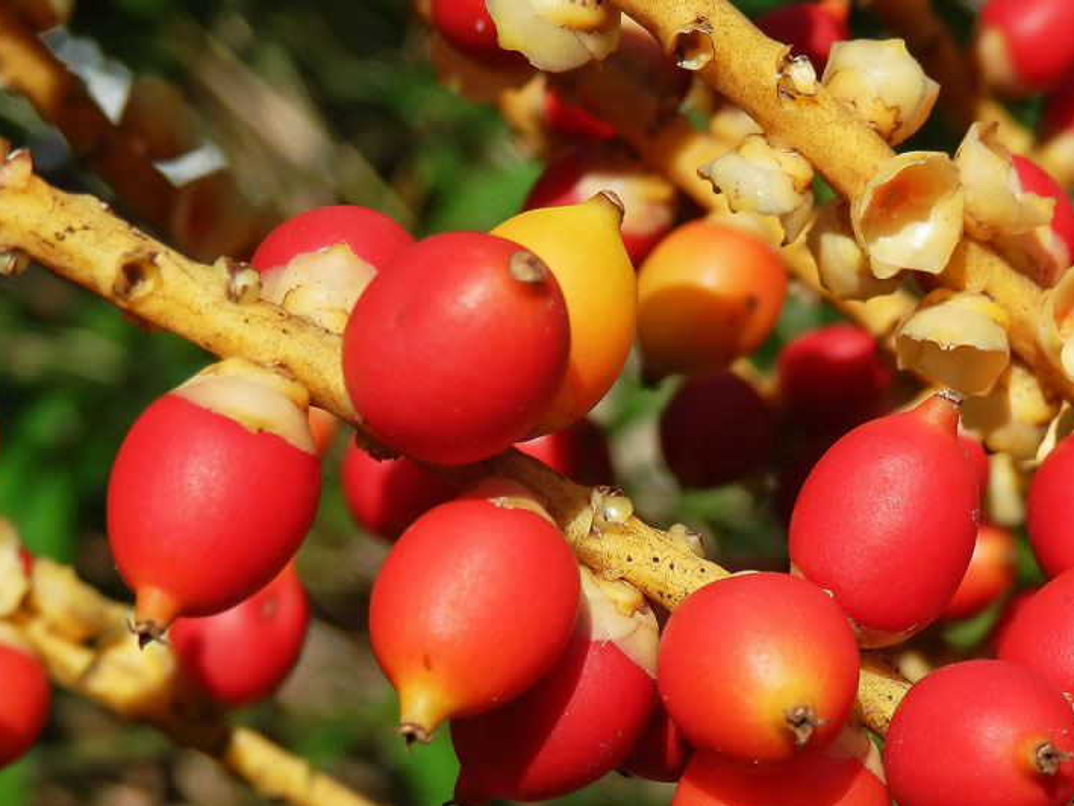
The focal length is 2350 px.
### Next: overall length of the red berry at (211, 491).
about 1.6cm

### The red berry at (211, 491) — how wide is it in reality?
about 1.1cm

### How far does the camera sit from the red berry at (211, 491)?
about 13.0cm

